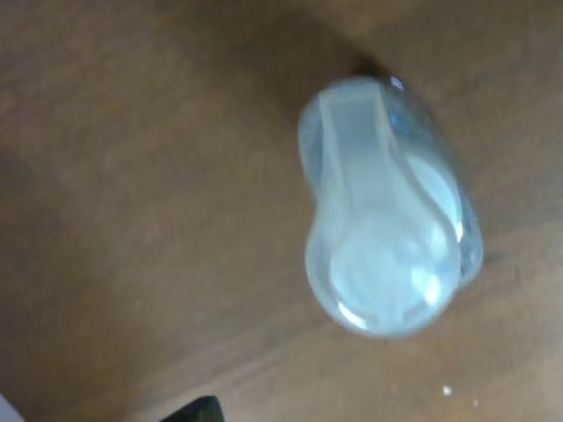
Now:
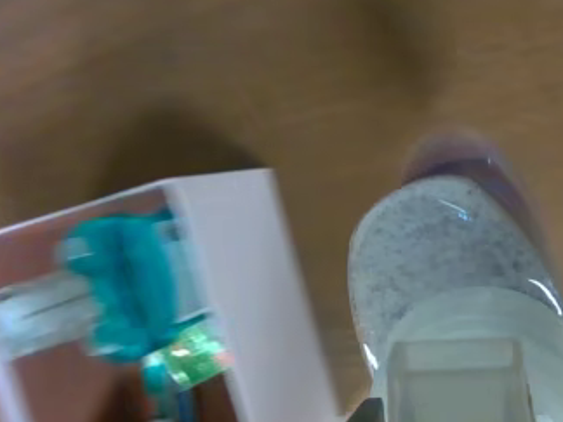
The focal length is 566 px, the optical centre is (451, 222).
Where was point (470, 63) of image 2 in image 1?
[98, 56]
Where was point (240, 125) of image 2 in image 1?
out of view
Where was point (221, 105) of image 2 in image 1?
out of view
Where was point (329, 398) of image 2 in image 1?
out of view
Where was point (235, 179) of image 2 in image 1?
out of view
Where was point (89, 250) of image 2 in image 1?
out of view
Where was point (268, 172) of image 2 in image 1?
out of view
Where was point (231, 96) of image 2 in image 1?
out of view
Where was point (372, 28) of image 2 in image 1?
out of view
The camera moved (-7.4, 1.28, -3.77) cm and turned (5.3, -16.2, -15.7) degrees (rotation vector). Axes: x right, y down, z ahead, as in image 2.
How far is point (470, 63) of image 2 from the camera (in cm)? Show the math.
Same point in image 1: (98, 56)
Lens distortion: small
Corrected for the turn = (98, 56) rotated by (-5.3, 16.2, 15.7) degrees = (337, 69)
Disparity in x = 337 - 470 = -133 px
Pixels from centre = 337 - 451 = -114 px
Depth = (focal length · move right - pixels from centre · move ahead) / disparity = (566 · (-7.4) - (-114) · (-3.77)) / (-133) = (-4188.4 - 429.78) / (-133) = -4618.18 / (-133) = 34.7 cm
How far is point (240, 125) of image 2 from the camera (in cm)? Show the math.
Same point in image 1: out of view, so can't triangulate
Depth by eye ≈ 39.4 cm
